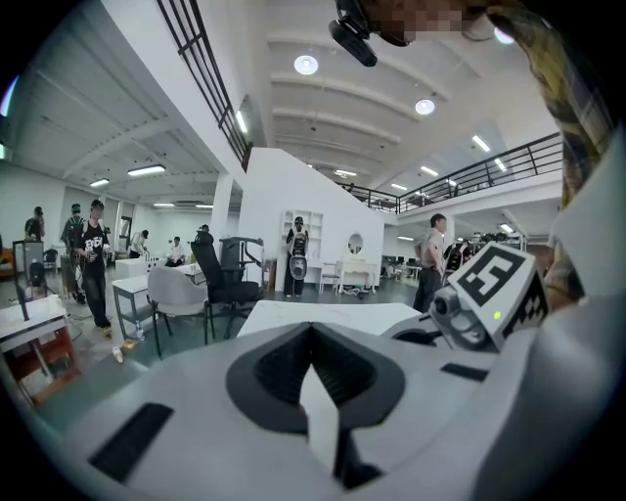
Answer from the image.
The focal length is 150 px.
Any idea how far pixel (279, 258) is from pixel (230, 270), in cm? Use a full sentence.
The actual distance between pixel (279, 258) and pixel (230, 270) is close to 179 cm.
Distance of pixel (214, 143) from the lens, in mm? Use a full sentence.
Looking through the camera, pixel (214, 143) is about 1721 mm away.
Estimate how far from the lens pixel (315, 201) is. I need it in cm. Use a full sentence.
The estimated depth of pixel (315, 201) from the camera is 352 cm.
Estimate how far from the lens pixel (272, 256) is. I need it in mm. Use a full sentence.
Pixel (272, 256) has a depth from the camera of 3258 mm.
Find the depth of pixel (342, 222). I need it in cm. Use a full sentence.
The distance from the camera to pixel (342, 222) is 370 cm.
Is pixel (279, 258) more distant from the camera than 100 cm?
Yes
